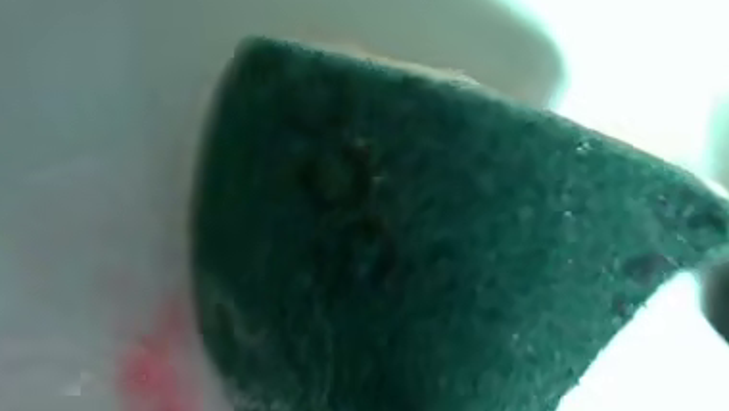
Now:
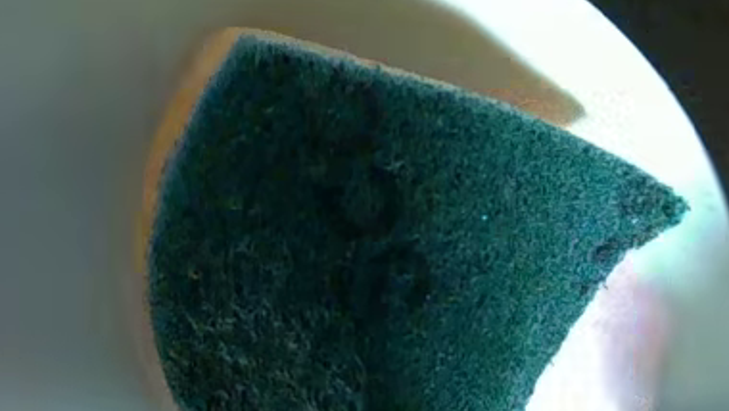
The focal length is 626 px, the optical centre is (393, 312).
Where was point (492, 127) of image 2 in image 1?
moved
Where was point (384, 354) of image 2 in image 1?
moved
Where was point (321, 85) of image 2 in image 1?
moved
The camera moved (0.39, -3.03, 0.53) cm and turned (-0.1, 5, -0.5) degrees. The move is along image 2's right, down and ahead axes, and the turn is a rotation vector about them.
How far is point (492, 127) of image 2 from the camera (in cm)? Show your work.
Match in image 1: it moved, so can't triangulate
Depth by eye ≈ 8.6 cm
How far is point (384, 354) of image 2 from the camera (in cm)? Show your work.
Match in image 1: it moved, so can't triangulate
Depth by eye ≈ 8.4 cm
